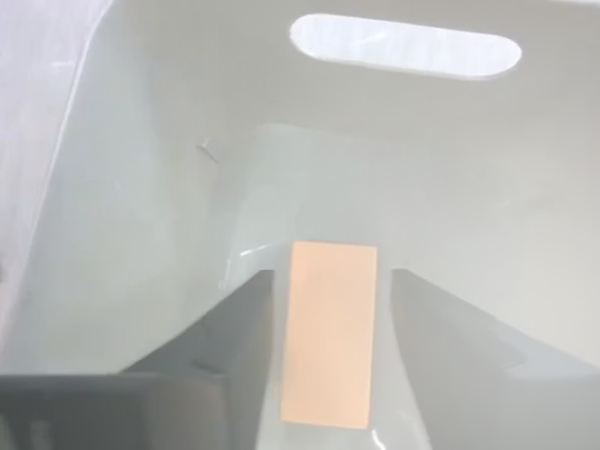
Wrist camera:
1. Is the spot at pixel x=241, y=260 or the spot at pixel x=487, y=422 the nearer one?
spot at pixel x=487, y=422
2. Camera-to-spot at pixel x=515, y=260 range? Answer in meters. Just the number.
0.151
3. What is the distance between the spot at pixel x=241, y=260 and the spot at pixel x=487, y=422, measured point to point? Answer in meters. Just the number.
0.114
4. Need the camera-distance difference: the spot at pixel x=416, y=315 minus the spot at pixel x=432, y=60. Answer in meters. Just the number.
-0.079
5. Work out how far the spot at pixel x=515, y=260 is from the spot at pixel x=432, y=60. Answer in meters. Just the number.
0.087
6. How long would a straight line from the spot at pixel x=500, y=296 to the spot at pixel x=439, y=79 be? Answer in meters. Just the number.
0.083
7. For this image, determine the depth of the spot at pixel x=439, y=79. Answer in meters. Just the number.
0.119
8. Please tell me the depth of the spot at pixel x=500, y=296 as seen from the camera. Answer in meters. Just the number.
0.150
